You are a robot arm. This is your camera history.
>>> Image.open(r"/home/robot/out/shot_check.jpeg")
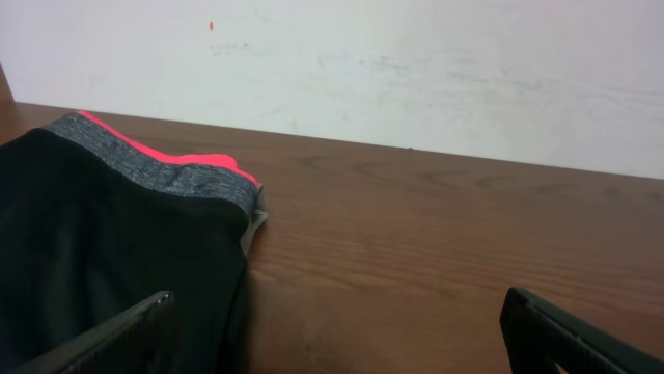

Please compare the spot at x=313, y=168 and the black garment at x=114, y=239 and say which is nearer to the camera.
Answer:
the black garment at x=114, y=239
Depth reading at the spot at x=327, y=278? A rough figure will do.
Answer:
roughly 330 mm
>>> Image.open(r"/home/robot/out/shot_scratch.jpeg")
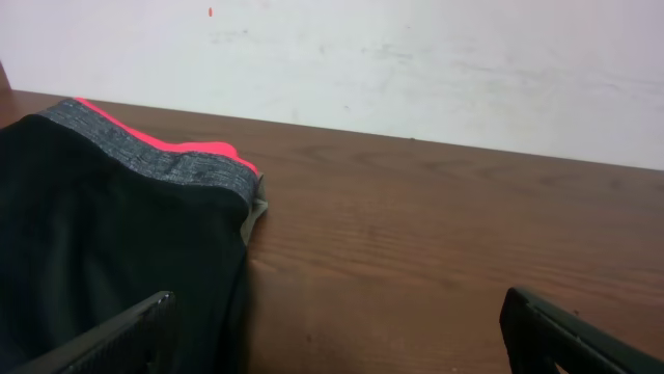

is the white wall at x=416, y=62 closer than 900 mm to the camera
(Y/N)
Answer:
Y
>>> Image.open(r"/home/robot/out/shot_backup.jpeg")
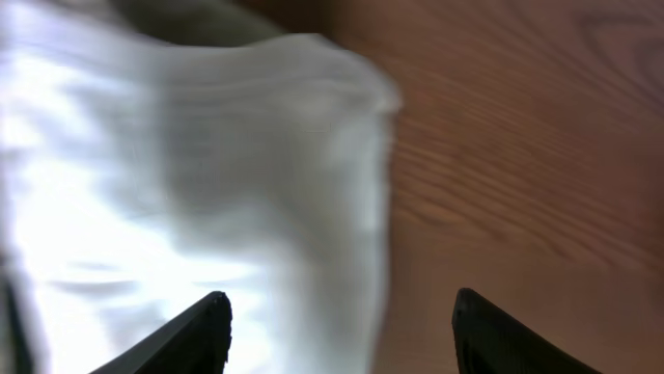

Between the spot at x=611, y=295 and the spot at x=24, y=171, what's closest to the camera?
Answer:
the spot at x=24, y=171
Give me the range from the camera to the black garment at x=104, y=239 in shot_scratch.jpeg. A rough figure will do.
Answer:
roughly 198 mm
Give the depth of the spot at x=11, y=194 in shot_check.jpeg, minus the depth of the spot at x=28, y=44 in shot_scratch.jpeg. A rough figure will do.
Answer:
-333 mm
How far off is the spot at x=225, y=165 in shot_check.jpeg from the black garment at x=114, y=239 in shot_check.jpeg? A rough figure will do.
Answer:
roughly 108 mm
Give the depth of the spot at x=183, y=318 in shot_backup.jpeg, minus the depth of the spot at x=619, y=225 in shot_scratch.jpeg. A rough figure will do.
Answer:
-382 mm
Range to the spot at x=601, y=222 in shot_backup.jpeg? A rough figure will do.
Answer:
roughly 391 mm
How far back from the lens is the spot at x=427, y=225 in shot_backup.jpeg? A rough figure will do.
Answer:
roughly 332 mm
